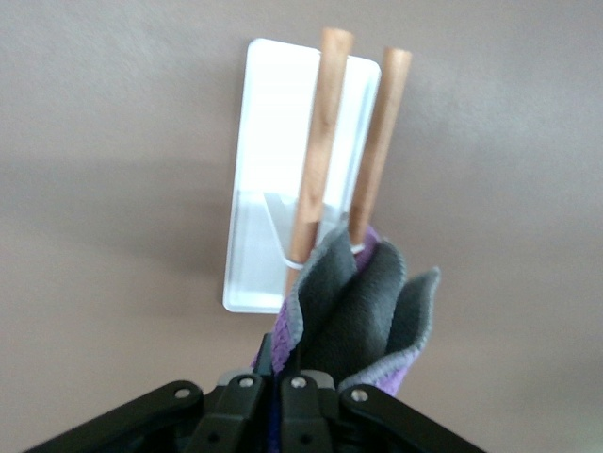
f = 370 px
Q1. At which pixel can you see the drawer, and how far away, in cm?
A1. no drawer in this image

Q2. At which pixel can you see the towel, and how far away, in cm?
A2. [363, 311], 22.7cm

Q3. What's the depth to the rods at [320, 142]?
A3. 18.3cm

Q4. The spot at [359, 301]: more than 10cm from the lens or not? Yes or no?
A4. yes

